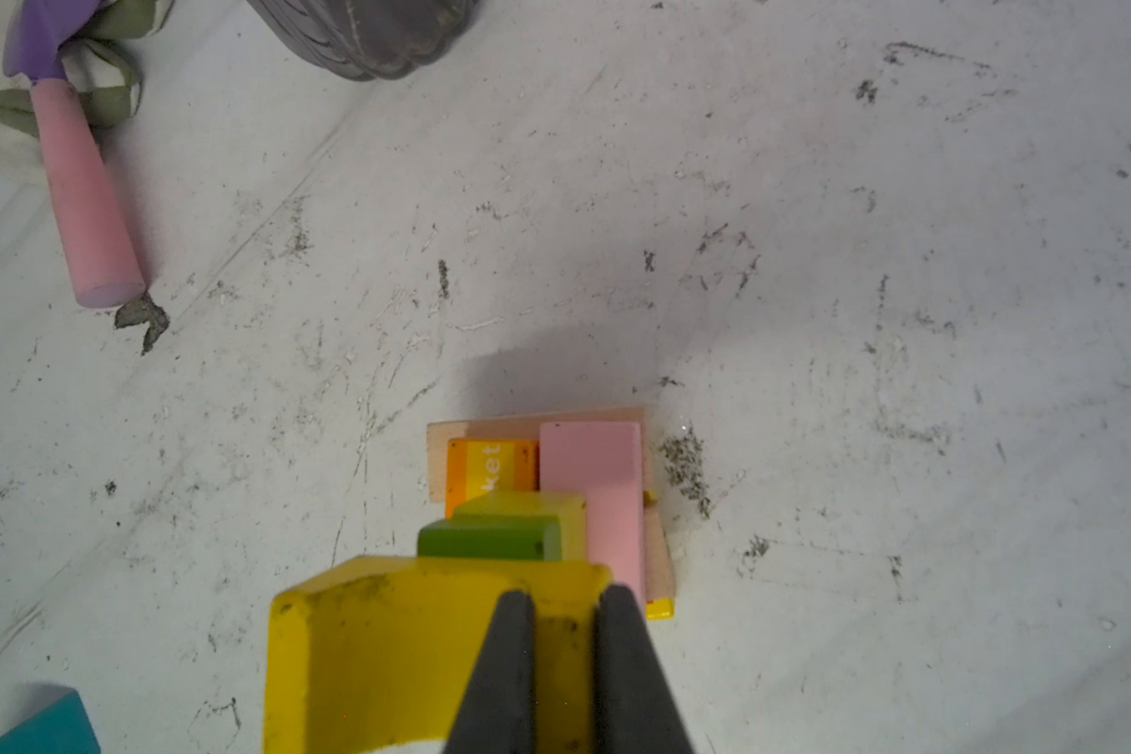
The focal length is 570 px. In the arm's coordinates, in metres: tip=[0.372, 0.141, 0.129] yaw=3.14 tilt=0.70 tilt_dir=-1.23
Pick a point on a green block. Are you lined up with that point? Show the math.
Green block: at (522, 538)
Spot straight below the gripper: (620, 531)
Offset right in the image: about -0.014 m
Offset up in the image: about 0.006 m
Image right, in the arm's axes = (cos(yaw), sin(yaw)) = (cos(3.14), sin(3.14)) = (-1.000, 0.002)
Image up, in the arm's axes = (-sin(yaw), cos(yaw)) = (-0.002, -1.000)
Move = offset right * image right + offset up * image up = -0.014 * (-1.000, 0.002) + 0.006 * (-0.002, -1.000) = (0.014, -0.006) m
New position = tip + move = (0.372, 0.141) + (0.014, -0.006) = (0.386, 0.135) m
Length of the move = sqrt(0.014^2 + (-0.006)^2) = 0.015 m
Lined up (within 0.02 m)? 0.015 < 0.02, so yes
